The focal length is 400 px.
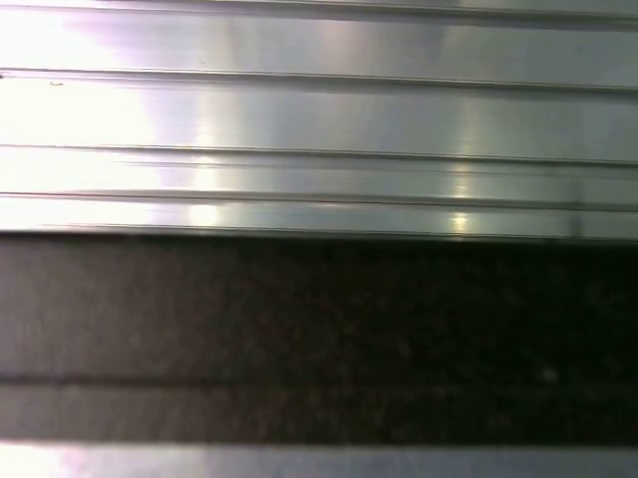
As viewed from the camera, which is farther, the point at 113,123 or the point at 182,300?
the point at 113,123

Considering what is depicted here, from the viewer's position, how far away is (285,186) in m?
0.207

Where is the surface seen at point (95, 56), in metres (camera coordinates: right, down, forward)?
(-0.115, -0.096, 0.200)

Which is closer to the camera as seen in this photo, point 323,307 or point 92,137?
point 323,307

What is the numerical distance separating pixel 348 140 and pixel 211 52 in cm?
8.3

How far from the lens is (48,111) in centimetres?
20.1

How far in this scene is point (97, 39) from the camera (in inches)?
7.81

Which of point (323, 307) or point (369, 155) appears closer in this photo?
point (323, 307)

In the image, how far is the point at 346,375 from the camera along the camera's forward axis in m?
0.154

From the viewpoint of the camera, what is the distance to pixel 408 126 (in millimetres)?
205

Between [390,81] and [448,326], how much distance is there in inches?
4.96

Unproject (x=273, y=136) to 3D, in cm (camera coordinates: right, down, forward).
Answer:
(-2.4, -5.6, 20.4)

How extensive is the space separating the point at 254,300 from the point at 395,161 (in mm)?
104

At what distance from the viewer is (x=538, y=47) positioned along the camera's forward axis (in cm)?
20.3

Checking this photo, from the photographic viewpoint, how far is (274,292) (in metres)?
0.161

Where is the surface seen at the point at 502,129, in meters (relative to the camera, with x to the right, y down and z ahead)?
(0.095, -0.060, 0.203)

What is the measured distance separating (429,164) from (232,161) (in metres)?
0.103

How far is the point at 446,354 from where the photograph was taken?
155 millimetres

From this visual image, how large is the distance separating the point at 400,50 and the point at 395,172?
63mm

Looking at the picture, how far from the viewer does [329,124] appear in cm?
20.4

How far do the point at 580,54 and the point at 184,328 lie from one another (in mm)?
236
